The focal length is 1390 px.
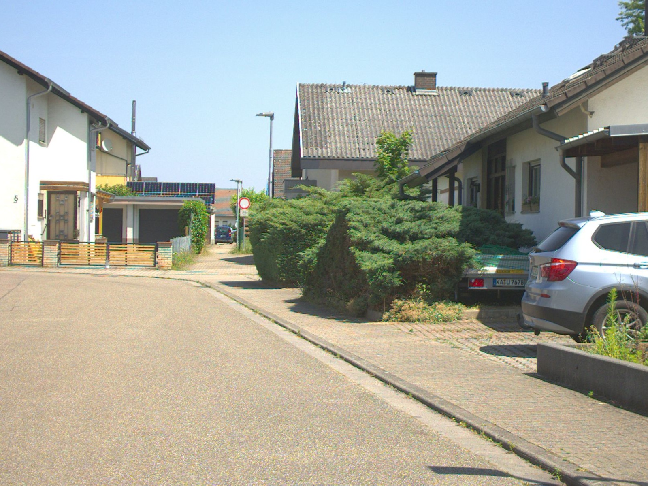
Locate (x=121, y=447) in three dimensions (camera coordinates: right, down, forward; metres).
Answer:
(-1.36, 1.37, 9.36)

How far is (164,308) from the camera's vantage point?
25160mm

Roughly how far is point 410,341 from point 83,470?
412 inches

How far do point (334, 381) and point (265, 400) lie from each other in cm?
199

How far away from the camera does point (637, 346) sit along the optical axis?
13.5 meters

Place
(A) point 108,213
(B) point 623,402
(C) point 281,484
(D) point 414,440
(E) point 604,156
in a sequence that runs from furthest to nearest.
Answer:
(A) point 108,213
(E) point 604,156
(B) point 623,402
(D) point 414,440
(C) point 281,484

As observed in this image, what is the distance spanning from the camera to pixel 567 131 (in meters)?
24.7

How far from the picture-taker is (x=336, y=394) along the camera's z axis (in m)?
13.0

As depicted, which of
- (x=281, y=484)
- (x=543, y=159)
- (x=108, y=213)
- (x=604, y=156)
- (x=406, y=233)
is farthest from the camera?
(x=108, y=213)

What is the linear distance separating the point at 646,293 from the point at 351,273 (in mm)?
12184

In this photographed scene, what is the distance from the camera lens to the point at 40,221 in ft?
161

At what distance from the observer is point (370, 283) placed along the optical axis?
2344 centimetres

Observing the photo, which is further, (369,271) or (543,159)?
(543,159)

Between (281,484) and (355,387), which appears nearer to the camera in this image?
(281,484)

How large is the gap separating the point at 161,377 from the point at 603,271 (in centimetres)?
519

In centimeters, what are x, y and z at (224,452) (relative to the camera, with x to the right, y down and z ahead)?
(-67, 139, 931)

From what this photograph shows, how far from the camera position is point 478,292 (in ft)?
75.8

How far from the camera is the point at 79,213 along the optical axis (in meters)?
54.0

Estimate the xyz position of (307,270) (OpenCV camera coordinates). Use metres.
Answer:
(-0.39, 0.65, 33.07)

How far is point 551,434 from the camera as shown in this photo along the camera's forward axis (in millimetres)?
10601

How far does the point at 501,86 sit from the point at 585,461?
158 feet

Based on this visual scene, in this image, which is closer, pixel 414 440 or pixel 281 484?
pixel 281 484

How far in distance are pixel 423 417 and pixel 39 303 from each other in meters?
15.5
